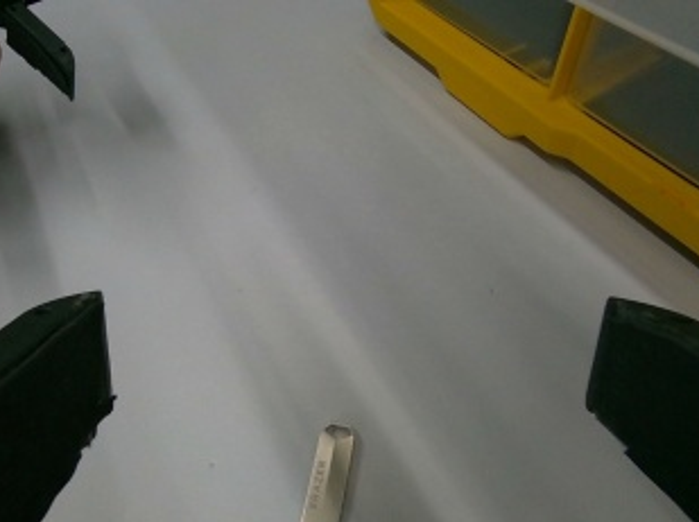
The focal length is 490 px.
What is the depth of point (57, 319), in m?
0.07
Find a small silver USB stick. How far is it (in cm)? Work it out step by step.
Pixel: (326, 482)
Endpoints: (310, 480), (348, 489)
Span in the image = √((348 − 310)² + (489 − 480)²) = 39 px
Actual span ≈ 1.3 cm
Depth = focal length × actual span / span in the image = 490 × 1.3 / 39 = 16.3 cm
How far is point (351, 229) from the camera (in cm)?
22.6
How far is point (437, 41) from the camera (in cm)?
25.3
